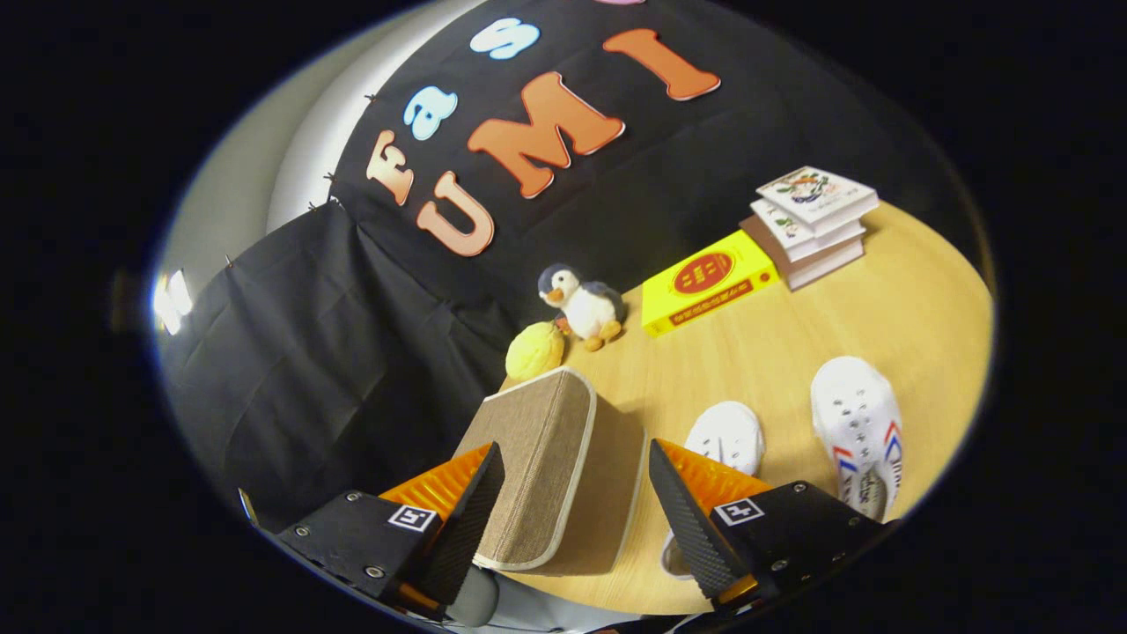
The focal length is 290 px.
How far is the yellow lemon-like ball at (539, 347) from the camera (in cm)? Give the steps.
Physical span ≈ 16.0 cm
Opposite edges: (505, 363), (562, 337)
Apparent span = √((562 - 505)² + (363 - 337)²) = 63 px
Distance from the camera = focal length × physical span / apparent span = 290 × 16.0 / 63 = 73.7 cm
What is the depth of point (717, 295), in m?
0.46
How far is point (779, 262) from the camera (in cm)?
37.9
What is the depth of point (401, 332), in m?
1.10
